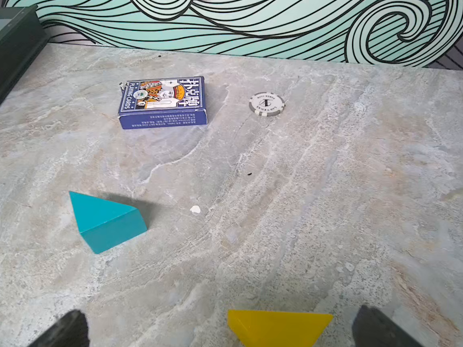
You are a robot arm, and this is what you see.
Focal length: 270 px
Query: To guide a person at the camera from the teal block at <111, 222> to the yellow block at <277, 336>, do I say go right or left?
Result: right
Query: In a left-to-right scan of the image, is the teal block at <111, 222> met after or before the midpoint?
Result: before
